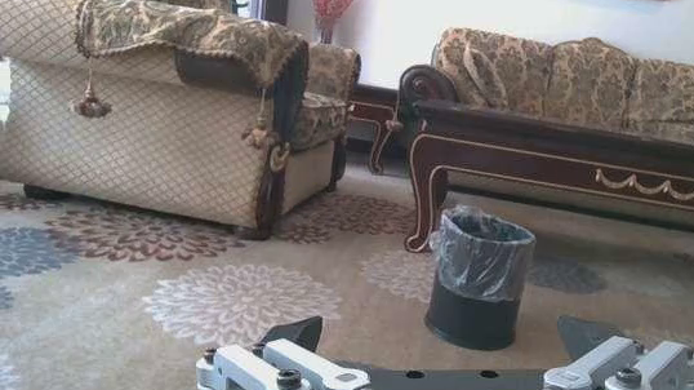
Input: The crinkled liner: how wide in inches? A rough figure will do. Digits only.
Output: 10
